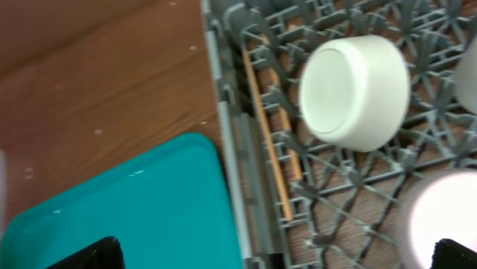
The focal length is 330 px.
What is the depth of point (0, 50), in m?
0.623
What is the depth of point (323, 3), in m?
0.438
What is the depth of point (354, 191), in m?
0.359
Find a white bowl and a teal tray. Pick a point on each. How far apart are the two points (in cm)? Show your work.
White bowl: at (355, 79), depth ≈ 27.8 cm
Teal tray: at (156, 203), depth ≈ 45.5 cm
Gap in the image plane ≈ 27.7 cm
Depth gap = 45.5 − 27.8 = 17.7 cm
Distance = √(gap in the image plane² + depth gap²) = √(27.7² + 17.7²) = 32.9 cm
